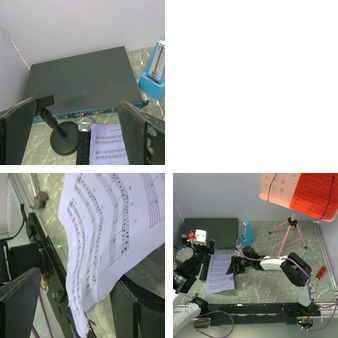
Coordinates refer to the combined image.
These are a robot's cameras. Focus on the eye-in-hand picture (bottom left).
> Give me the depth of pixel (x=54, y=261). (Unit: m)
0.369 meters
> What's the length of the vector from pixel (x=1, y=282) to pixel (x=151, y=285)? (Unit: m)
0.244 meters
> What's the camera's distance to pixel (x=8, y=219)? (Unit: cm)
66.9 centimeters
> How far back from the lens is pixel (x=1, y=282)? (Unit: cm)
32.4 centimeters
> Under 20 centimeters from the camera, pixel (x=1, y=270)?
no
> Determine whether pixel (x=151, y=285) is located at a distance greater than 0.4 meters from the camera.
no
